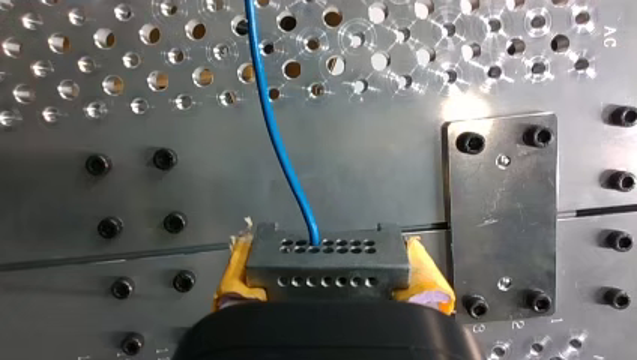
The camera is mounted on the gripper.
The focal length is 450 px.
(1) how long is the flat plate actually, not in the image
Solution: 3.9 in
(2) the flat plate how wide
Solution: 2.0 in
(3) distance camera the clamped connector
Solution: 4.4 in
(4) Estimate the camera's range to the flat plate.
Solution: 8.4 in
